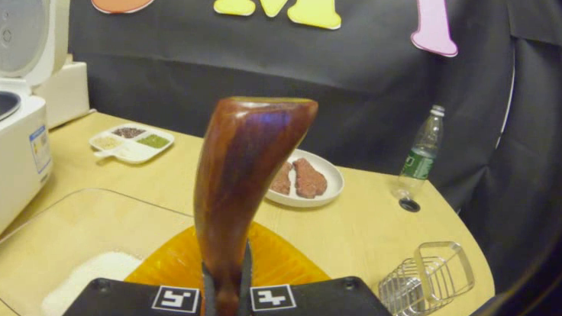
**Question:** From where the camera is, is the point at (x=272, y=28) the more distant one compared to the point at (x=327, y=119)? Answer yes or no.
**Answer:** No

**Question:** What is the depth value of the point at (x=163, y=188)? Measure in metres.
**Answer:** 0.357 m

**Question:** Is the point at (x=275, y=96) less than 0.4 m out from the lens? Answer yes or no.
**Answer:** No

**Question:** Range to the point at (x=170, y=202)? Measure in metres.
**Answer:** 0.332 m

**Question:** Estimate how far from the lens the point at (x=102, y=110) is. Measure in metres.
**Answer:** 0.590 m

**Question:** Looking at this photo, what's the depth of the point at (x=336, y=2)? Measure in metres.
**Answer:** 0.542 m

